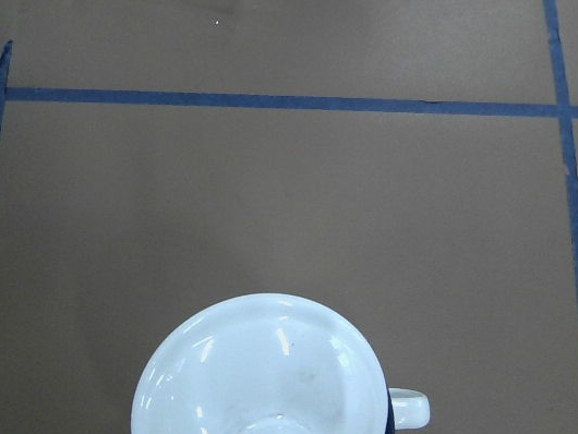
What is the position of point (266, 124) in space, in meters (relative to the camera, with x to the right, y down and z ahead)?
(-0.016, -0.064, 0.353)

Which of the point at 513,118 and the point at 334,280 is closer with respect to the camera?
the point at 334,280

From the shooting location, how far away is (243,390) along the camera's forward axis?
0.702 feet

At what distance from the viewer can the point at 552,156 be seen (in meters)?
0.36

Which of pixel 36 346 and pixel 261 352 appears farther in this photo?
pixel 36 346

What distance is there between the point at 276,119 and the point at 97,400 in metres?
0.22

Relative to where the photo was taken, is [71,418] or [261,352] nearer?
[261,352]

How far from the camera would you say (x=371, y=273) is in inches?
13.28

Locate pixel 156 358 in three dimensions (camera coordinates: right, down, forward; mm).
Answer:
(-55, 59, 208)

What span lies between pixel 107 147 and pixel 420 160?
0.705 ft

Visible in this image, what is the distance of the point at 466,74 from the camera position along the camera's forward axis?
0.37 meters

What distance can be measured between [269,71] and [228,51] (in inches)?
1.30

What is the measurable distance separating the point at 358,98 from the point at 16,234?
24.8cm

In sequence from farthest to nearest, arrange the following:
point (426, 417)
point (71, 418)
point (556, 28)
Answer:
1. point (556, 28)
2. point (71, 418)
3. point (426, 417)

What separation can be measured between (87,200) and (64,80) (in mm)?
88

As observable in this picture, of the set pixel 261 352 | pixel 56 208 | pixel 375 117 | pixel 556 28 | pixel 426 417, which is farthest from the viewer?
pixel 556 28

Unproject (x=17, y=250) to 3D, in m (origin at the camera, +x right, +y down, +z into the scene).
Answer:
(-0.176, 0.022, 0.323)

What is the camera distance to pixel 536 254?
348 mm

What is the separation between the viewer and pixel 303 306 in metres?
0.21

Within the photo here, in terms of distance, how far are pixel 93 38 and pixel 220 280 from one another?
19.5 centimetres

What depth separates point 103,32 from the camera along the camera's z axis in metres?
0.36

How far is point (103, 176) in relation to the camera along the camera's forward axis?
1.105 ft

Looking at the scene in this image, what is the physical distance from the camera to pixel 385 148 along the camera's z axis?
355 millimetres
